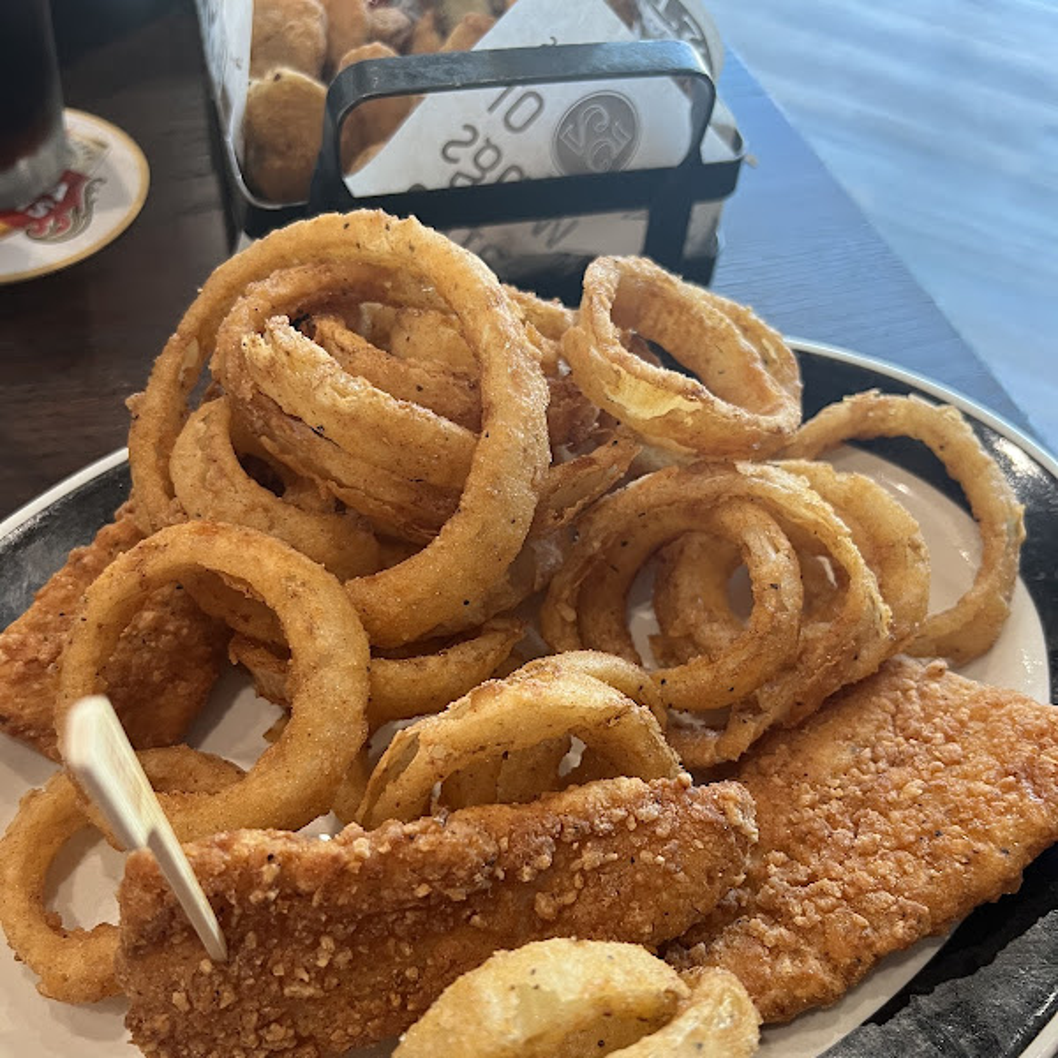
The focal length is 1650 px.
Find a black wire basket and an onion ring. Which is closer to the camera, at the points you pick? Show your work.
Black wire basket: pixel (528, 196), depth ≈ 53.5 cm
Onion ring: pixel (496, 445), depth ≈ 37.4 cm
Depths: 37.4 < 53.5
Closer: onion ring
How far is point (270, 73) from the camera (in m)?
0.563
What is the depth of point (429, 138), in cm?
51.9
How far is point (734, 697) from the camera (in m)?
0.390
